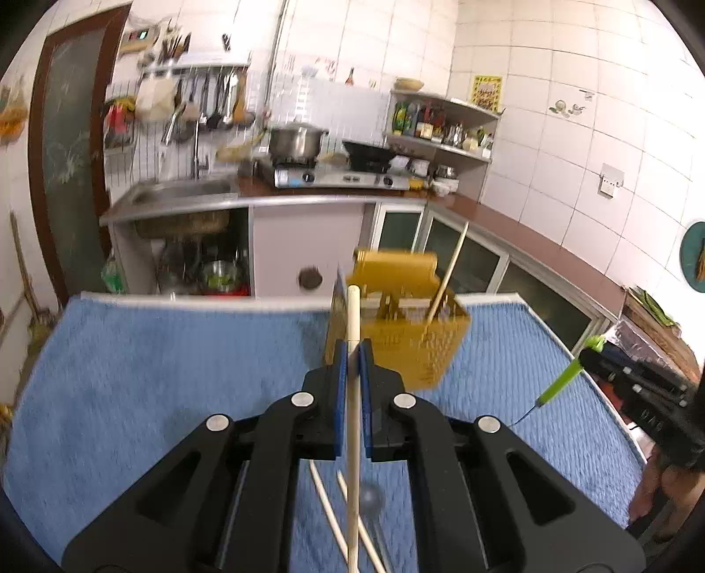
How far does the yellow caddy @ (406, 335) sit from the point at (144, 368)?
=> About 35 cm, straight-line.
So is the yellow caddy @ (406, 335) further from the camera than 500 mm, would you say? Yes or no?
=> No.
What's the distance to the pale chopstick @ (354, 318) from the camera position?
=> Depth: 13 cm.
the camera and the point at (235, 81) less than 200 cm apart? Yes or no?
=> Yes.
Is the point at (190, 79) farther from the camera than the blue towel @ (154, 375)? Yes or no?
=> Yes.
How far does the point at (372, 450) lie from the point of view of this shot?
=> Maybe 6 cm.
